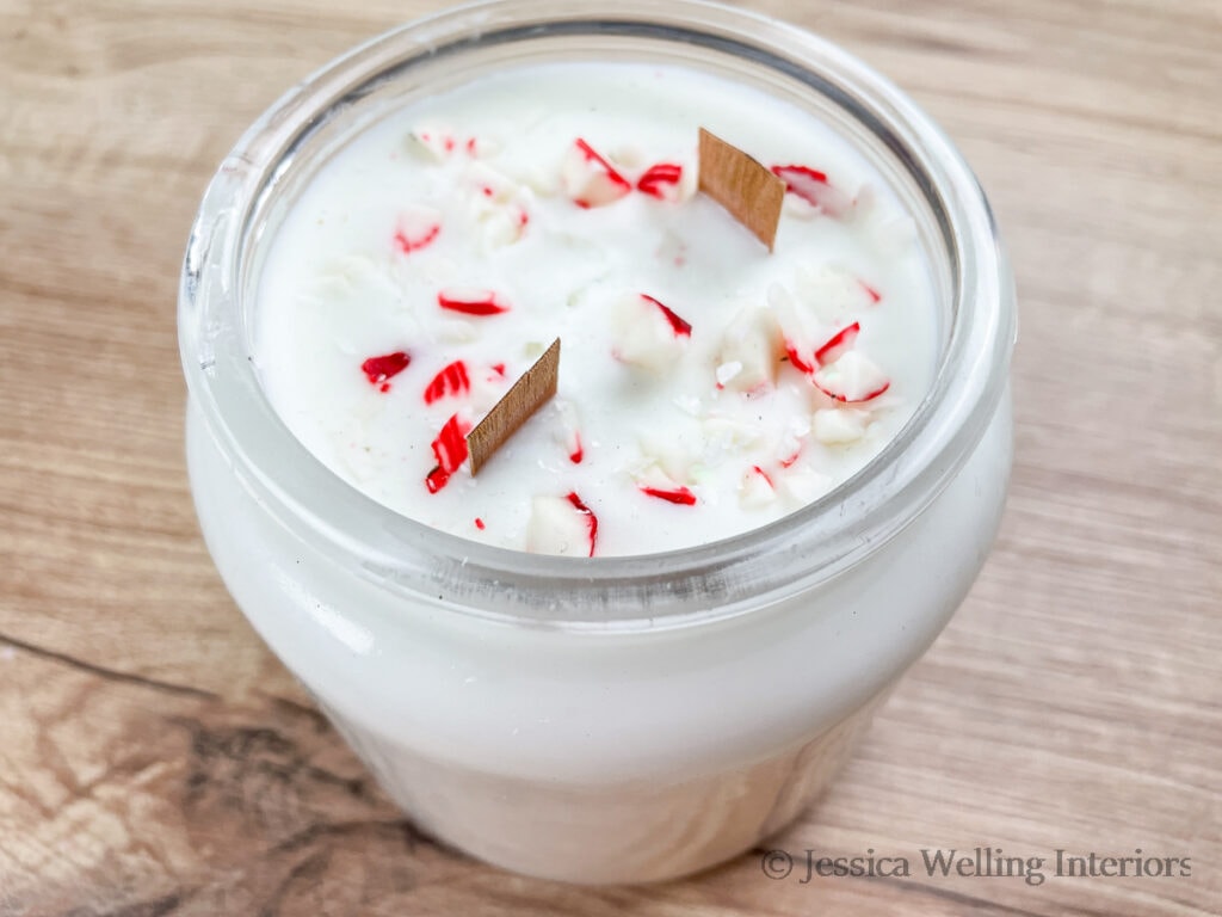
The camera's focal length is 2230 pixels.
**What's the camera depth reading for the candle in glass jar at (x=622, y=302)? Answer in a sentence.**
By my estimate, the candle in glass jar at (x=622, y=302) is 24.1 centimetres from the camera.

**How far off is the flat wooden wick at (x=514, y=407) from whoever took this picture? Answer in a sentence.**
The depth at the flat wooden wick at (x=514, y=407) is 22.7 centimetres.

